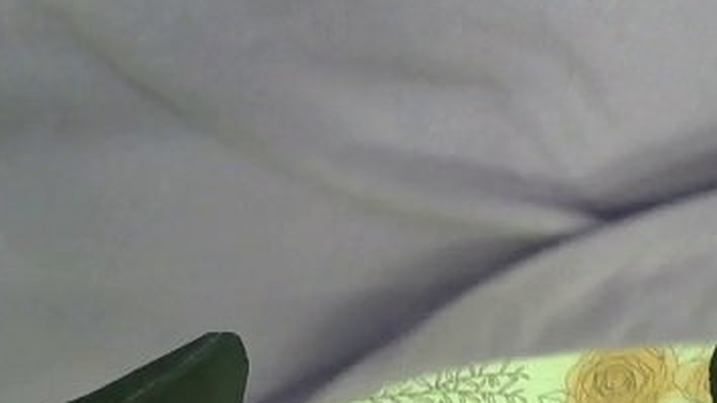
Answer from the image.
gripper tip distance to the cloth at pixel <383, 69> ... 8.5 centimetres.
